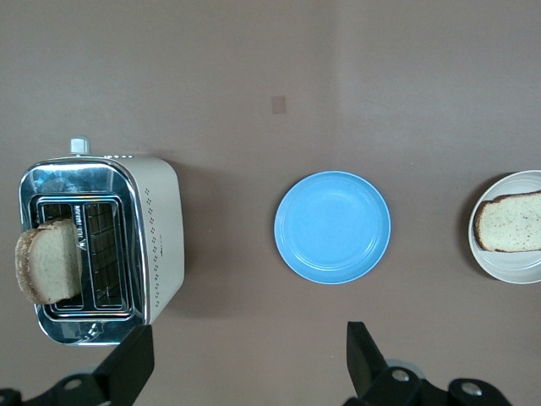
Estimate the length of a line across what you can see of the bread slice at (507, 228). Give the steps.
Real size ≈ 9.7 cm
Edges: (507, 195), (507, 251)
Apparent size = 251 - 195 = 56 px
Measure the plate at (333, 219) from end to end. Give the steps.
Real size ≈ 19.9 cm
Edges: (274, 227), (390, 227)
Apparent size = 390 - 274 = 116 px
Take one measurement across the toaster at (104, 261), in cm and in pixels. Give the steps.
Real size ≈ 24.4 cm
Edges: (96, 157), (111, 343)
Apparent size = √((111 - 96)² + (343 - 157)²) = 187 px
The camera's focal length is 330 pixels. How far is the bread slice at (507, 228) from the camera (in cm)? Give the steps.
Distance = focal length · real size / apparent size = 330 · 9.7 / 56 = 57.2 cm
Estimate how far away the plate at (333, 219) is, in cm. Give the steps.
Distance = focal length · real size / apparent size = 330 · 19.9 / 116 = 56.6 cm
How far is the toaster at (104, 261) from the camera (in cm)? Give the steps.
Distance = focal length · real size / apparent size = 330 · 24.4 / 187 = 43.1 cm
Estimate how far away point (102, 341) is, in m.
0.432
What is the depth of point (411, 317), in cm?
60.4
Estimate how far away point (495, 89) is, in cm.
53.9
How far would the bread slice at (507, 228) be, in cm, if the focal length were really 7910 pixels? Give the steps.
Distance = focal length · real size / apparent size = 7910 · 9.7 / 56 = 1370.1 cm
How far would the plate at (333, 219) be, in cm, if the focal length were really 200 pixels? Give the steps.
Distance = focal length · real size / apparent size = 200 · 19.9 / 116 = 34.3 cm
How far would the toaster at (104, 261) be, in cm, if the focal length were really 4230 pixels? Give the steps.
Distance = focal length · real size / apparent size = 4230 · 24.4 / 187 = 551.9 cm
